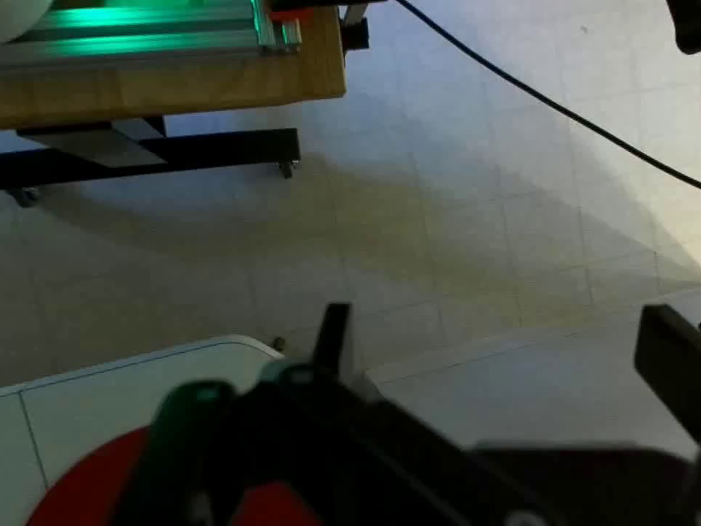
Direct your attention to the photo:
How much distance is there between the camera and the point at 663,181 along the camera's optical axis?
1478 millimetres

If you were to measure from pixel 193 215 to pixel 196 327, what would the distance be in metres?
0.269

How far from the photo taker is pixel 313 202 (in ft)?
4.425

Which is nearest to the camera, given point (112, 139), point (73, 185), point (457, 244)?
point (112, 139)

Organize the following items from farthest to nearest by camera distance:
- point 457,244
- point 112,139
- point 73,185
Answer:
point 457,244 → point 73,185 → point 112,139

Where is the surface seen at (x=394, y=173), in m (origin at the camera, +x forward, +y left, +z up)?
(1.370, -0.114, 0.230)

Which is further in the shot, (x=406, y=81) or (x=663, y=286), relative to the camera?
(x=663, y=286)

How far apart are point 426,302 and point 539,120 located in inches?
22.91

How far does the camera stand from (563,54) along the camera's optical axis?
1407 mm

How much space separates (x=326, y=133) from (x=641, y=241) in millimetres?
947

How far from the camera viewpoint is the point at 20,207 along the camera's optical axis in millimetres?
1262

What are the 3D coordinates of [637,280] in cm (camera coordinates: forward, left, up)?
(149.3, -83.6, -5.0)

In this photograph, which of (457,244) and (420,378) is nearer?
(420,378)

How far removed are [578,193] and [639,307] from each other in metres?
0.391

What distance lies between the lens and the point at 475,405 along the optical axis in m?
1.088

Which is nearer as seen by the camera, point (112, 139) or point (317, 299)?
point (112, 139)

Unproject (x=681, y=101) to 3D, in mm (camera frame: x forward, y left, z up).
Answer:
(1465, -951, 466)

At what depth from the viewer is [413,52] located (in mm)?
1351

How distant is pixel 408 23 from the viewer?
1343mm

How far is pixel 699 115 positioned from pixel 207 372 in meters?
1.557

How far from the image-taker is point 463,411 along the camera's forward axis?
1.077 m

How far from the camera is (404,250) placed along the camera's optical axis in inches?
54.68

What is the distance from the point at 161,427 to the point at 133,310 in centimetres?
130.1
